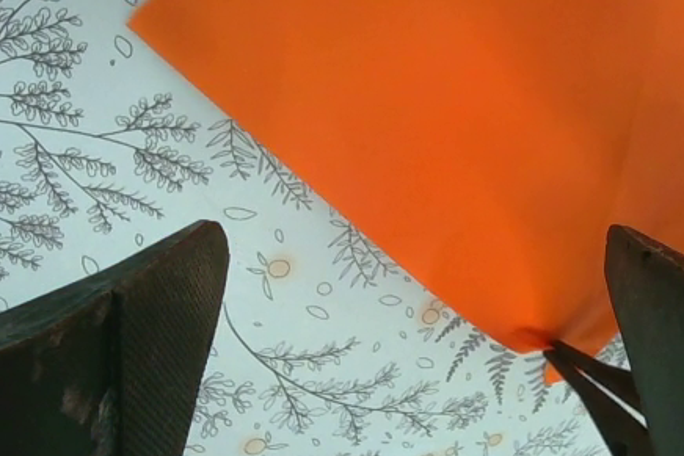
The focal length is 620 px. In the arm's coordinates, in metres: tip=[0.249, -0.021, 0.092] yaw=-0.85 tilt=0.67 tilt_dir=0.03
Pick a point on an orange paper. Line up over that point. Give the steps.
Orange paper: at (524, 16)
Where the gripper would land: (309, 136)
Gap right in the picture ~ 0.084 m
Gap up in the picture ~ 0.037 m
Picture right, in the arm's axes = (cos(yaw), sin(yaw)) = (cos(-0.85), sin(-0.85)) = (0.660, -0.751)
Picture up, in the arm's axes = (-sin(yaw), cos(yaw)) = (0.751, 0.660)
Move = gap right * picture right + gap up * picture up = 0.084 * (0.660, -0.751) + 0.037 * (0.751, 0.660) = (0.083, -0.039) m
New position = tip + move = (0.249, -0.021) + (0.083, -0.039) = (0.332, -0.060) m
Distance to move = sqrt(0.083**2 + (-0.039)**2) = 0.092 m
Lined up before the move (within 0.02 m)? 0.092 >= 0.02, so no
